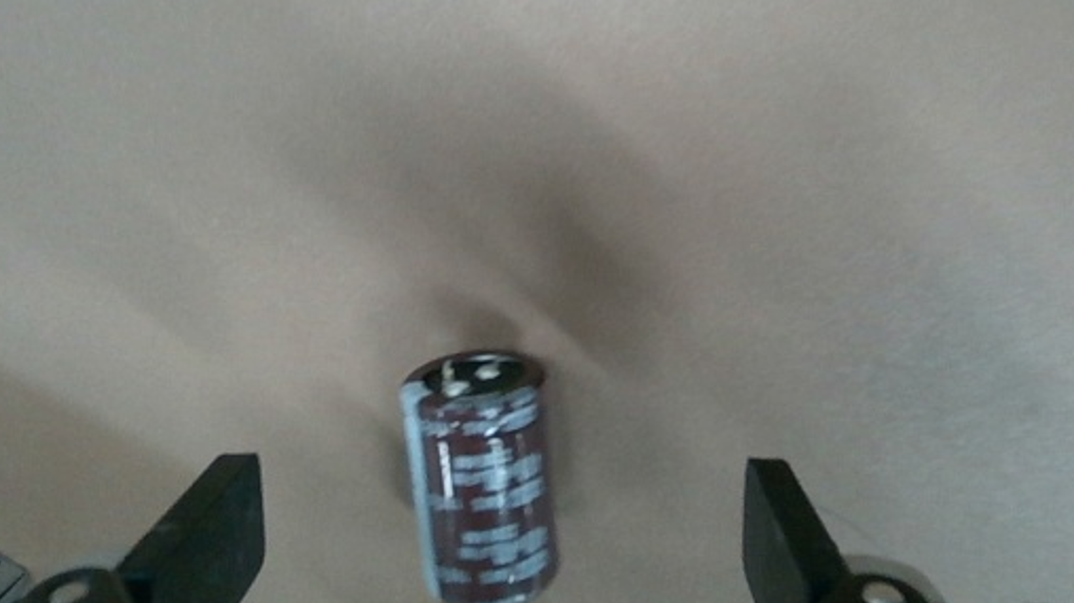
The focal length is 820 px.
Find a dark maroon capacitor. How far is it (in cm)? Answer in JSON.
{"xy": [480, 479], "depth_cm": 16.2}
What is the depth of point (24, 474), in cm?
19.9
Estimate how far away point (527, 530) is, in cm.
16.6
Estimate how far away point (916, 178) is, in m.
0.173
